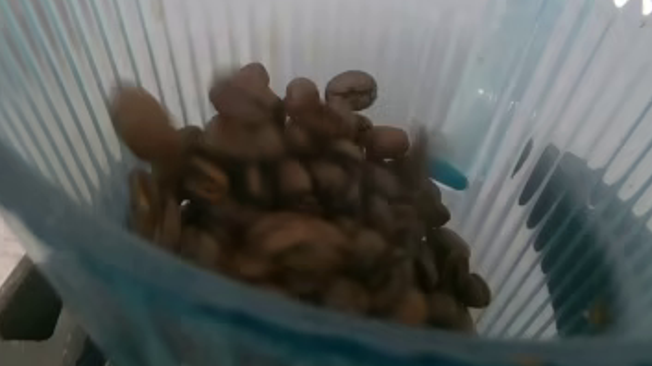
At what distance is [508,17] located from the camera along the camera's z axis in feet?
0.463

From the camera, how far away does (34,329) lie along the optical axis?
0.079 metres

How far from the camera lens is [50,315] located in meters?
0.081

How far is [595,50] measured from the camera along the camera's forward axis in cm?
13.0

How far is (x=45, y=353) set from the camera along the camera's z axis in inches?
2.92

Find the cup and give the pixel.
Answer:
(78, 17)

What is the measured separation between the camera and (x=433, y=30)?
14.9 cm

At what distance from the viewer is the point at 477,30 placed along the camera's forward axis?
5.72 inches
